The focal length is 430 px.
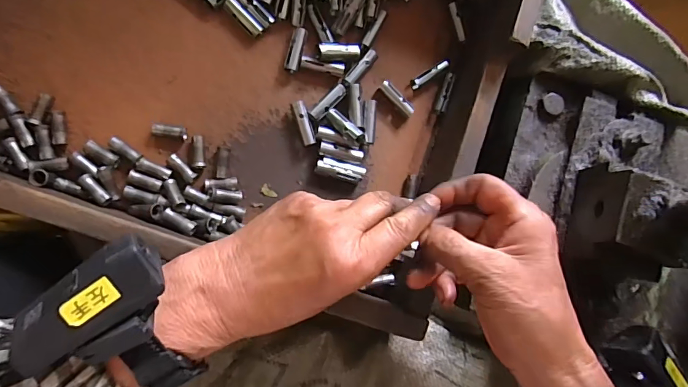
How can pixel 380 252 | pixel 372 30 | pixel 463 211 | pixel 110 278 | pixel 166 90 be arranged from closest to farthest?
pixel 110 278
pixel 380 252
pixel 463 211
pixel 166 90
pixel 372 30

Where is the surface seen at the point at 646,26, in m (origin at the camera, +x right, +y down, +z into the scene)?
(0.256, -0.142, 0.360)

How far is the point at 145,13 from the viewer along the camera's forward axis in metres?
0.330

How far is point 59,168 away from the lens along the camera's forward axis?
310 mm

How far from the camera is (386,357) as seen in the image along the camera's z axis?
0.359m

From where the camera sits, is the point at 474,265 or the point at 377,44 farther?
the point at 377,44

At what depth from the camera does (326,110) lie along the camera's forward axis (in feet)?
1.153

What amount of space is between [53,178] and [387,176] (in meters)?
0.255

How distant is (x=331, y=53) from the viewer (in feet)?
1.140

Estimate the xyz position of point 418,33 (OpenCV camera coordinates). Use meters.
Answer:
(0.067, -0.145, 0.380)

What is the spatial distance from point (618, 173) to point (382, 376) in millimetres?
231

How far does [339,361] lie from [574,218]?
8.39 inches

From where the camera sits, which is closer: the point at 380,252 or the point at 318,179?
the point at 380,252

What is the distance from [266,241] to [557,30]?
11.84 inches

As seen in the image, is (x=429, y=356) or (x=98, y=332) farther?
(x=429, y=356)

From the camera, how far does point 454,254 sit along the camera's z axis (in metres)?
0.259

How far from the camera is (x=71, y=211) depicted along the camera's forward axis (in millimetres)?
272

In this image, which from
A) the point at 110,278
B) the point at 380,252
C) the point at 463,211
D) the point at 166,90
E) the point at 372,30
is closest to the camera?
the point at 110,278

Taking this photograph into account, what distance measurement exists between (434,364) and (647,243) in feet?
0.584

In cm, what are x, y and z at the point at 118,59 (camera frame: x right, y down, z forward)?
(-17.5, -10.4, 32.6)

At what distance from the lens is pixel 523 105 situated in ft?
1.216

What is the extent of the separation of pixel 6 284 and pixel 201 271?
0.135 m

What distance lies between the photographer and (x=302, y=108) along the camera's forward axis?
348mm
